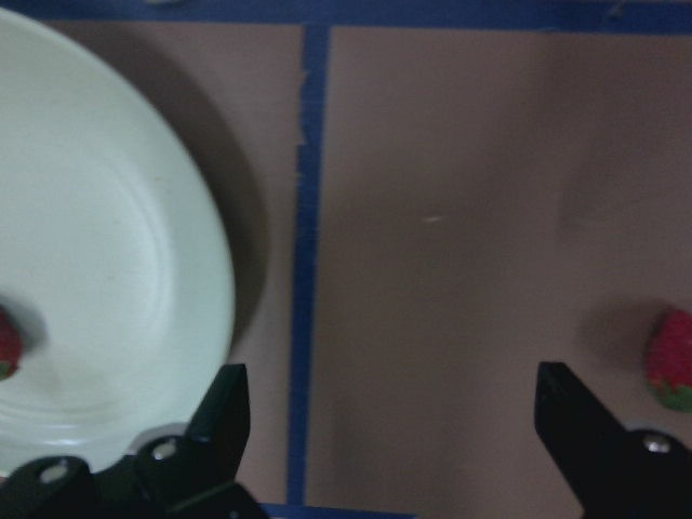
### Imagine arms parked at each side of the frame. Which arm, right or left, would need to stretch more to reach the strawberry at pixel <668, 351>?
left

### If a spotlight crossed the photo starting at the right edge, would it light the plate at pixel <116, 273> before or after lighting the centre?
after

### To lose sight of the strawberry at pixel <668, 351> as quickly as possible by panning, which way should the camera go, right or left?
left

